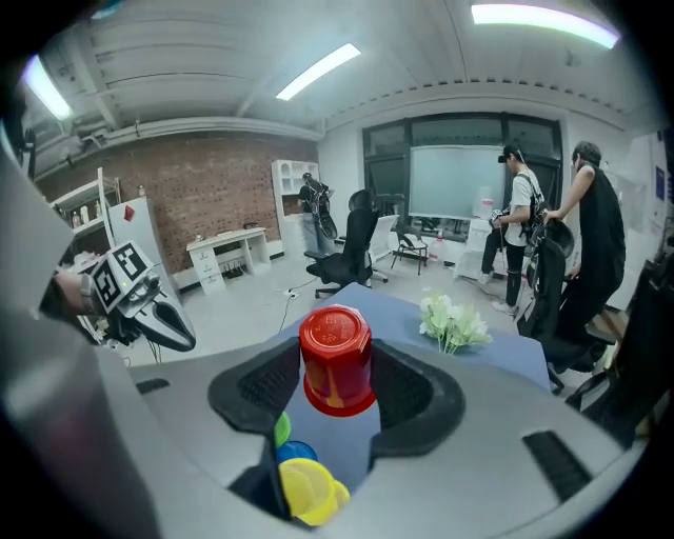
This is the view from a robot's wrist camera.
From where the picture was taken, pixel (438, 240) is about 2.34 metres away.
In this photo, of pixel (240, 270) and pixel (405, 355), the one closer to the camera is pixel (405, 355).
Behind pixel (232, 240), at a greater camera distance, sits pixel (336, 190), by 1.26 metres.
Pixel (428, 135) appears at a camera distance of 2.11 metres.
